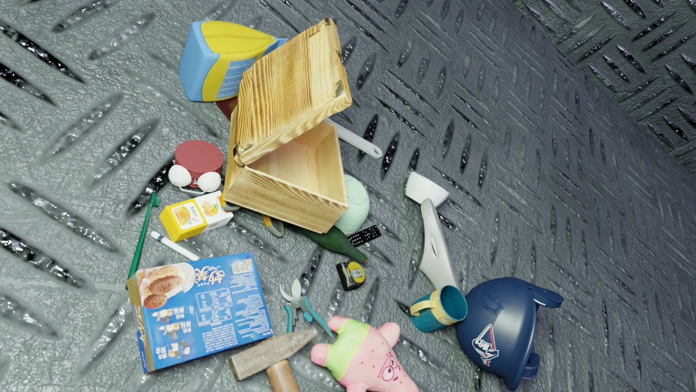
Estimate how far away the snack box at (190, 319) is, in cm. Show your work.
Endpoints: (135, 323), (262, 291)
Real span ≈ 21.9 cm
Span in pixels = √((262 − 135)² + (323 − 291)²) = 131 px
Focal length ≈ 500 px
Depth = focal length × real span ÷ span in pixels = 500 × 21.9 ÷ 131 = 83.6 cm
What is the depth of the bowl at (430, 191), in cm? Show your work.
Endpoints: (407, 178), (445, 200)
Real span ≈ 11.4 cm
Span in pixels = √((445 − 407)² + (200 − 178)²) = 44 px
Depth = focal length × real span ÷ span in pixels = 500 × 11.4 ÷ 44 = 129.5 cm
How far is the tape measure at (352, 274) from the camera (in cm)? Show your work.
Endpoints: (343, 262), (353, 289)
Real span ≈ 6.4 cm
Span in pixels = √((353 − 343)² + (289 − 262)²) = 29 px
Depth = focal length × real span ÷ span in pixels = 500 × 6.4 ÷ 29 = 110.3 cm
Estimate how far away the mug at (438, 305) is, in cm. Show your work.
Endpoints: (411, 321), (465, 298)
Real span ≈ 13.1 cm
Span in pixels = √((465 − 411)² + (321 − 298)²) = 59 px
Depth = focal length × real span ÷ span in pixels = 500 × 13.1 ÷ 59 = 111.0 cm
